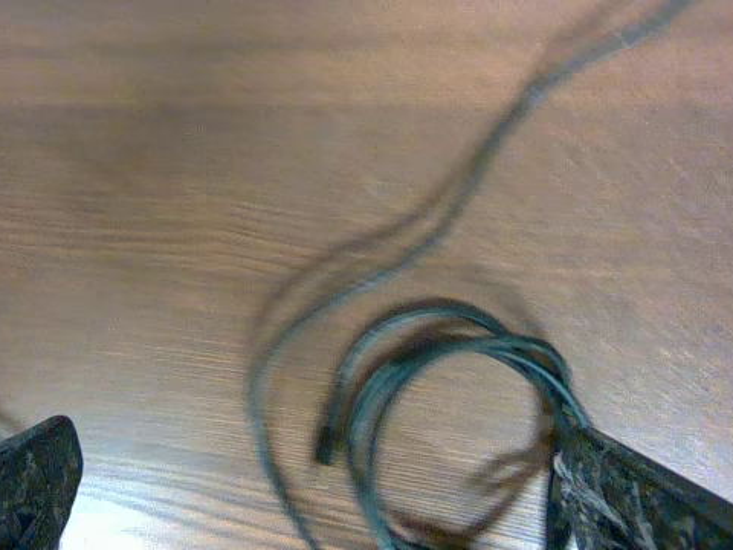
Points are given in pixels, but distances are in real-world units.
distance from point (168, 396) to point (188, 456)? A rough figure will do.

4cm

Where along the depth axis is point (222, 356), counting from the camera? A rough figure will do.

30cm

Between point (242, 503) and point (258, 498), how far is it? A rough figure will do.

1cm

